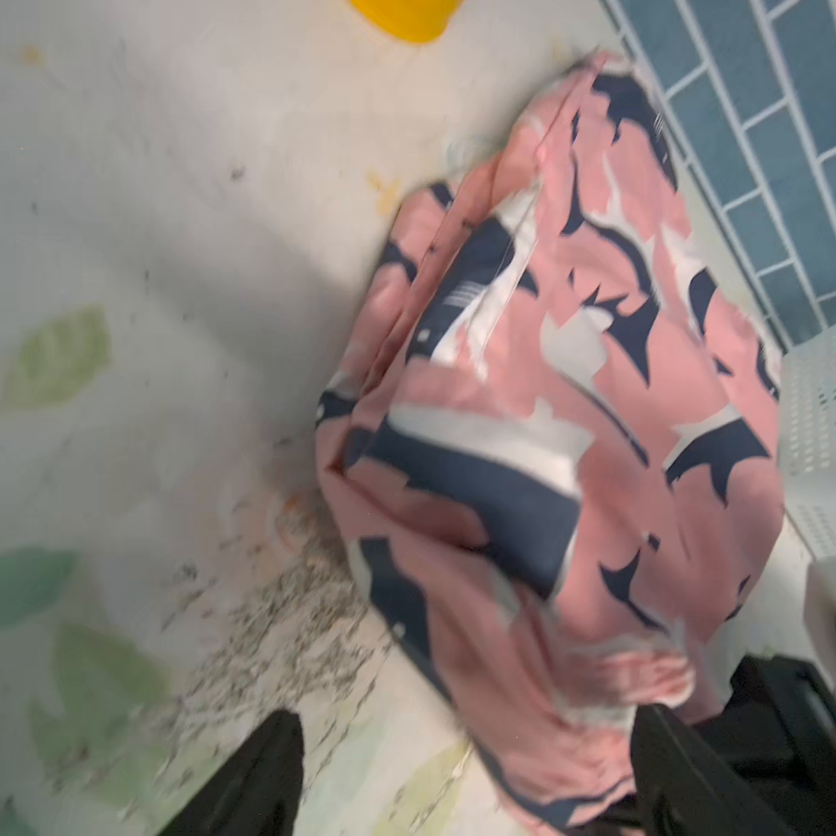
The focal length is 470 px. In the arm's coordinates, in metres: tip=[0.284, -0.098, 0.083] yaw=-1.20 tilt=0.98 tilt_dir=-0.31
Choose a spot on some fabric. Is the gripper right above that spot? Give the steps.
Fabric: pixel (565, 422)
Going straight down, the gripper lands at: (309, 651)
Gap right in the picture ~ 0.108 m
Gap up in the picture ~ 0.086 m
Picture right, in the arm's axes = (cos(yaw), sin(yaw)) = (cos(-1.20), sin(-1.20)) = (0.362, -0.932)
Picture up, in the arm's axes = (-sin(yaw), cos(yaw)) = (0.932, 0.362)
Move = gap right * picture right + gap up * picture up = 0.108 * (0.362, -0.932) + 0.086 * (0.932, 0.362) = (0.119, -0.070) m
Goal = tip + move = (0.284, -0.098) + (0.119, -0.070) = (0.403, -0.168) m
Distance to move = sqrt(0.119**2 + (-0.070)**2) = 0.138 m
Lined up (within 0.02 m)? 0.138 >= 0.02, so no
